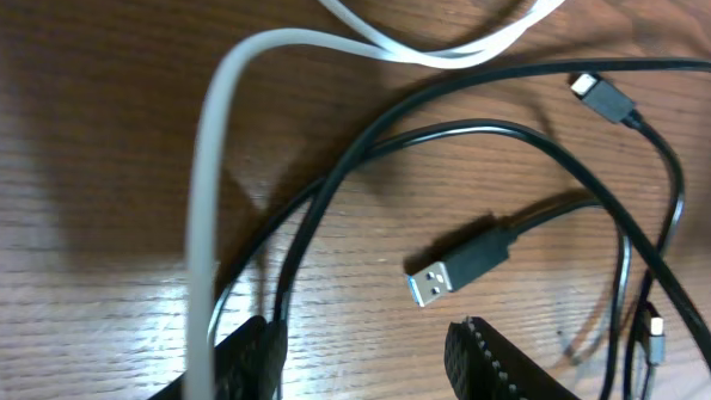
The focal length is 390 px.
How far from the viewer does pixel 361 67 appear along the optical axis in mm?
108

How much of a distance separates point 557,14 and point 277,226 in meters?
0.116

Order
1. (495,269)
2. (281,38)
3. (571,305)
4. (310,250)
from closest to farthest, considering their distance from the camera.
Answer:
(281,38) < (310,250) < (495,269) < (571,305)

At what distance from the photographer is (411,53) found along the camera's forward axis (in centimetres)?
10.9

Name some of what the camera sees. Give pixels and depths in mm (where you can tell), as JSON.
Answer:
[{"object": "black USB plug", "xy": [453, 268], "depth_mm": 131}, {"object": "white cable", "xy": [203, 191]}]

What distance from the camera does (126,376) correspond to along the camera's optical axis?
0.108 m

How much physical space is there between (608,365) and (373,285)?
16.8 cm

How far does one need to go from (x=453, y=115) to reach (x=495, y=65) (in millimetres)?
22

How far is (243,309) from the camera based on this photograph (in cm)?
11.5

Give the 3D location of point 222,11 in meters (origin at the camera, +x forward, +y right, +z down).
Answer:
(0.092, -0.031, -0.044)

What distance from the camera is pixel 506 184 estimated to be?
142 millimetres

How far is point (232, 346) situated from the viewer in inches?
3.02

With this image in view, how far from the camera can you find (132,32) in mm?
86

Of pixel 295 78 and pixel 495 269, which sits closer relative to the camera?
pixel 295 78

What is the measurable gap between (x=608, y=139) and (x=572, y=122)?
24 millimetres

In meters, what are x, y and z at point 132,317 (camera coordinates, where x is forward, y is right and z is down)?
(0.104, -0.059, 0.031)

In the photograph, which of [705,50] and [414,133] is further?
[705,50]

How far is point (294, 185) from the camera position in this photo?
0.111 m
